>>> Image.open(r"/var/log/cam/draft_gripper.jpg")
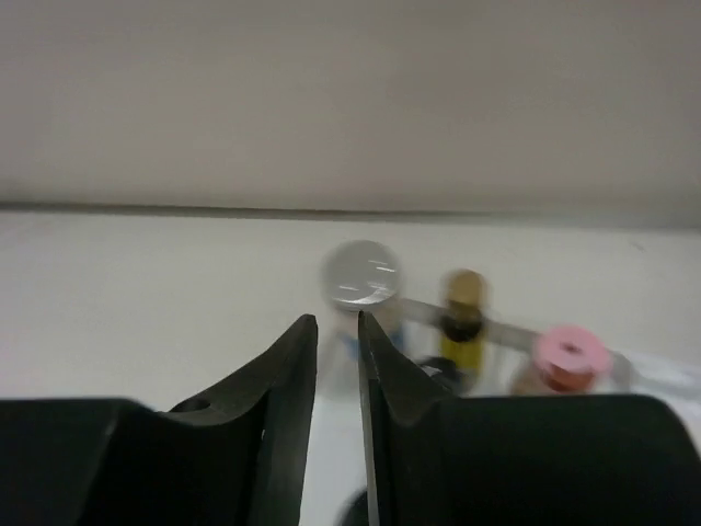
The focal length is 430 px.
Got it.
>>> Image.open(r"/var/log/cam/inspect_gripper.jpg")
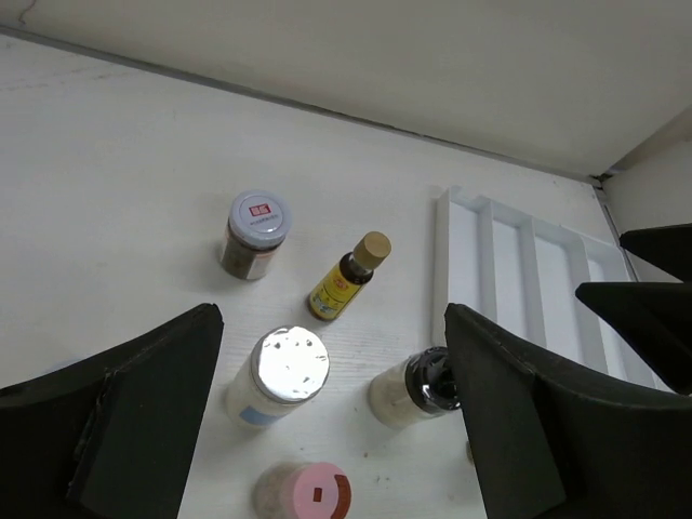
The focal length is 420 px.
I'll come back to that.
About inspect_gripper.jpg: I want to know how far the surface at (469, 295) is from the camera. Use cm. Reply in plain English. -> I'd say 59.9 centimetres.
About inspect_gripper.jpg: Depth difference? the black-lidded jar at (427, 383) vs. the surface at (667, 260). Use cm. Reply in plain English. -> About 9.6 centimetres.
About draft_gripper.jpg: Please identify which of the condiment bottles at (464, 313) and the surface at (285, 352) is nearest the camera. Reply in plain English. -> The nearer one is the surface at (285, 352).
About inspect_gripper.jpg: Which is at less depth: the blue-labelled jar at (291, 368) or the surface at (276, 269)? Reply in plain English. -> The blue-labelled jar at (291, 368) is the nearer one.
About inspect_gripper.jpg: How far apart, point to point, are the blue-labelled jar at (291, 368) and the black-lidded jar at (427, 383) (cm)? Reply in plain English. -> 14.2 centimetres or so.
